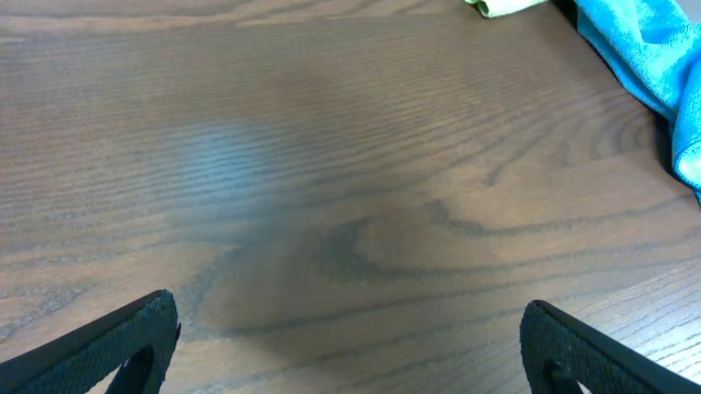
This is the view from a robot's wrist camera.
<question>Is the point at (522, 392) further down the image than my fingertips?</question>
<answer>Yes</answer>
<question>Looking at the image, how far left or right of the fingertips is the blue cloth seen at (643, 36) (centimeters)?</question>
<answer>Right 27.3 centimeters</answer>
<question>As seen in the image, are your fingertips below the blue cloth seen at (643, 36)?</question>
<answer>Yes</answer>
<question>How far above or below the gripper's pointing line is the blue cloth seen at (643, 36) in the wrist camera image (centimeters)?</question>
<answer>Up 7.0 centimeters</answer>
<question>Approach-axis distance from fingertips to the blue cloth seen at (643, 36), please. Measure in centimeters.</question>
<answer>28.9 centimeters</answer>
